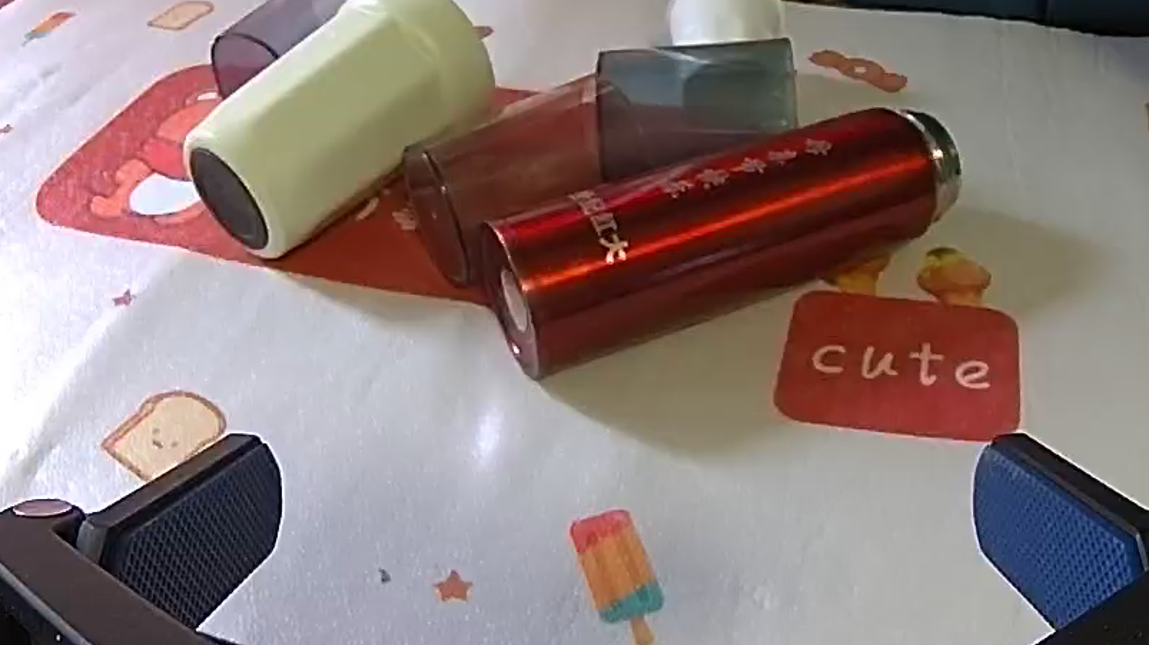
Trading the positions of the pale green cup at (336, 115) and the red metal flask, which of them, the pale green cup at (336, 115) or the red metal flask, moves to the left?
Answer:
the red metal flask
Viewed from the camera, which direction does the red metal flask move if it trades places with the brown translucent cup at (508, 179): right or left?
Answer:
left
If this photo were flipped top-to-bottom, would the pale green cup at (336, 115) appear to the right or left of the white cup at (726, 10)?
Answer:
left
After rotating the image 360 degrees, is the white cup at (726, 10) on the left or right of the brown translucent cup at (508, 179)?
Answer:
right
